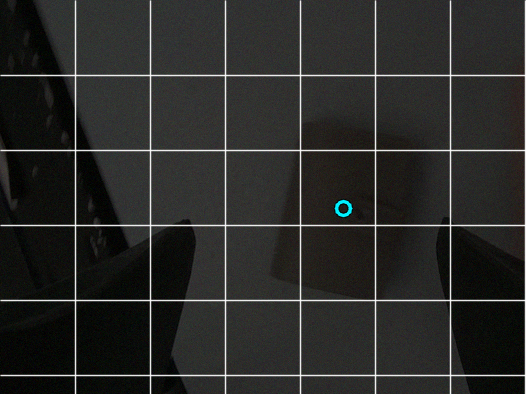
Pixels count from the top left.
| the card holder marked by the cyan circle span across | 8 centimetres. |
